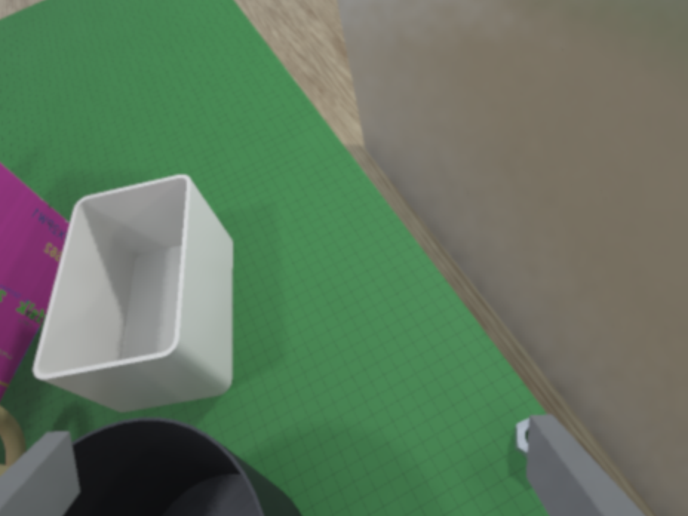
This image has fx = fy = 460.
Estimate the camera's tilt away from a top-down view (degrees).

32 deg.

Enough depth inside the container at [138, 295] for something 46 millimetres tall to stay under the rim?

Yep.

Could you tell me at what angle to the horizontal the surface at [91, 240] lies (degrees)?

90 deg.

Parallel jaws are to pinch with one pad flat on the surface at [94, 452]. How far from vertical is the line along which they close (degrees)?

86 deg.

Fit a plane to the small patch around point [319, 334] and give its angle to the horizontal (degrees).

0 deg.

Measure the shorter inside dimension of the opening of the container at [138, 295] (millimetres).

77 millimetres.

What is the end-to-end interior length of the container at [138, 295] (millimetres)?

120 millimetres.

